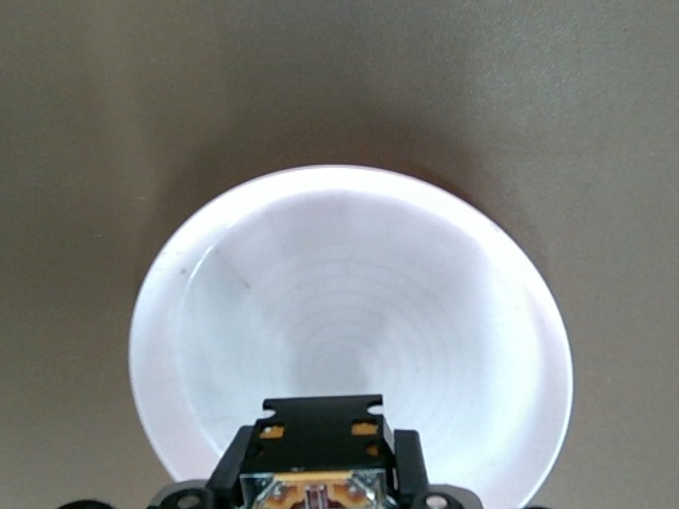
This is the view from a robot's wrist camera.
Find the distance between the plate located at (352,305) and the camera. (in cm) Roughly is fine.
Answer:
23 cm
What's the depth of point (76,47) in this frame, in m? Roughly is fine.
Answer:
0.22 m
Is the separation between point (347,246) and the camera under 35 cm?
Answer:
yes
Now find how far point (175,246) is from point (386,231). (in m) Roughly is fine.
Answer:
0.09 m
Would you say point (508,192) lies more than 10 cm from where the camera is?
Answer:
yes
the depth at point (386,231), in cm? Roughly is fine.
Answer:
21 cm
